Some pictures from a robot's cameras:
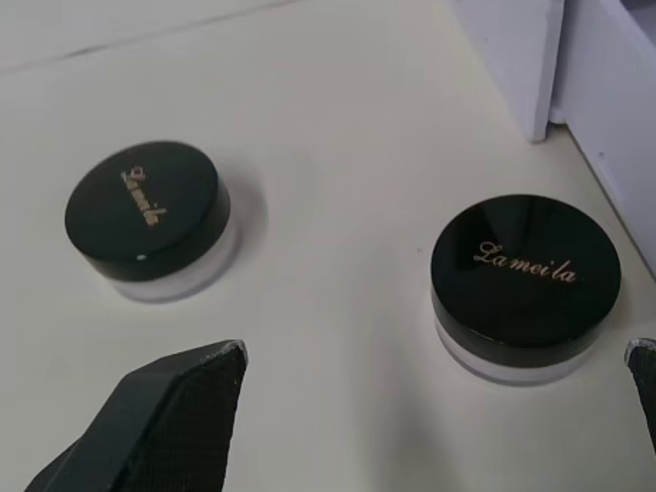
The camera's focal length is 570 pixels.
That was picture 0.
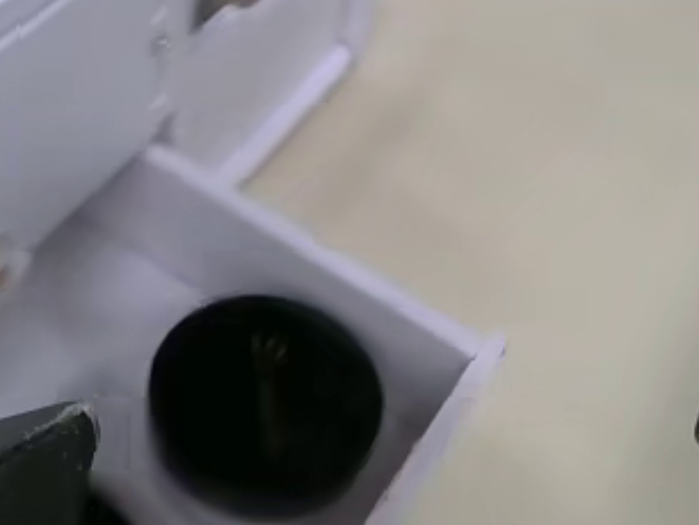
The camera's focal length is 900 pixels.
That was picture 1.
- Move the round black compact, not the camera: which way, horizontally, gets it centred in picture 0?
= left
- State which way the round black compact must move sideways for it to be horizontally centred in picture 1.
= right
